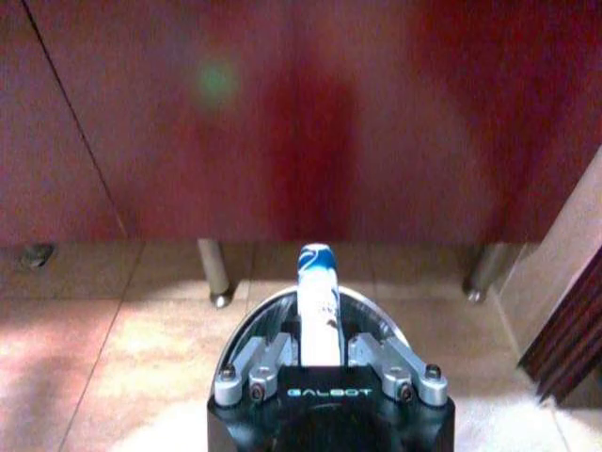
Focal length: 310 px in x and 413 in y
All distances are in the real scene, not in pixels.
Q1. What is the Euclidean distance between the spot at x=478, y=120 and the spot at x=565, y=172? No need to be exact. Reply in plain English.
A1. The direct distance between the spot at x=478, y=120 and the spot at x=565, y=172 works out to 0.17 metres.

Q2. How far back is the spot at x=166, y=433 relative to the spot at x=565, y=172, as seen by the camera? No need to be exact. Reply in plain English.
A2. The depth gap between the spot at x=565, y=172 and the farther spot at x=166, y=433 is 0.08 metres.

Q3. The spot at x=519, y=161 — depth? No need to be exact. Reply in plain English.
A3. Measured from the camera, the spot at x=519, y=161 is 0.45 metres away.

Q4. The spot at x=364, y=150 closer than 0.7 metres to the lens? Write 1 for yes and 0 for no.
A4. 1

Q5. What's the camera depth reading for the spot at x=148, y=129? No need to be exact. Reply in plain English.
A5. The spot at x=148, y=129 is at a depth of 0.43 metres.

